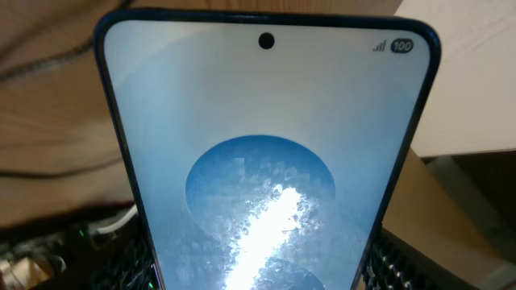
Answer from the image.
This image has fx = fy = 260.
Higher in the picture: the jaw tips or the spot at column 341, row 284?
the jaw tips

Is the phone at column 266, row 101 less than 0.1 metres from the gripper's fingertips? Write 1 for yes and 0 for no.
1

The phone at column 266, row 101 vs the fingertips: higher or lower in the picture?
higher

